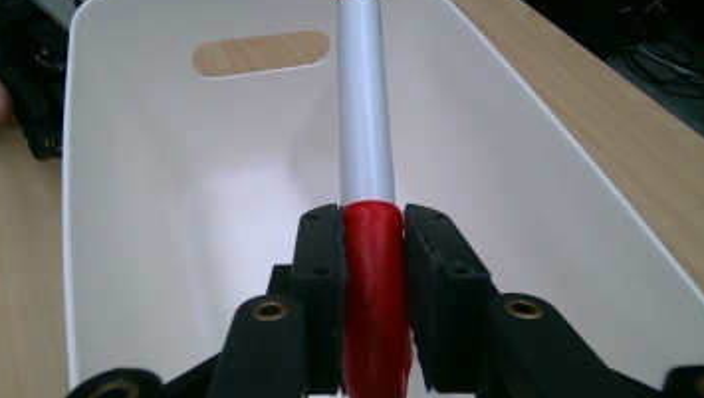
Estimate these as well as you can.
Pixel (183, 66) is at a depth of 24.2 cm.
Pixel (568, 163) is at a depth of 17.6 cm.
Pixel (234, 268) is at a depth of 27.8 cm.
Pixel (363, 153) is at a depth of 11.7 cm.
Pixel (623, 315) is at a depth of 16.3 cm.
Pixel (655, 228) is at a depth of 34.9 cm.
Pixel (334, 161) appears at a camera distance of 33.3 cm.
